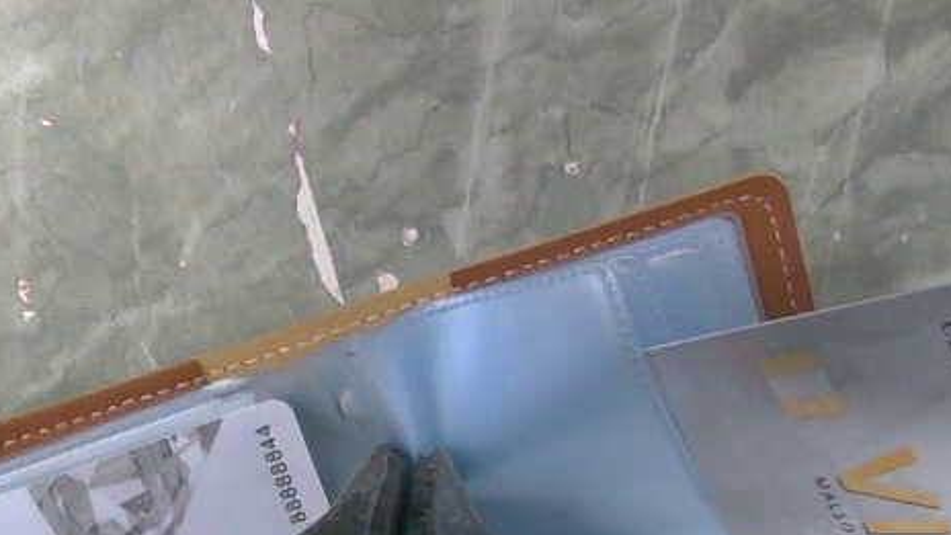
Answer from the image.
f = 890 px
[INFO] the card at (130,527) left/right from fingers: 4.7 cm left
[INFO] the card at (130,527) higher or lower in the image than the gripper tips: lower
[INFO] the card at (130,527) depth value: 14.5 cm
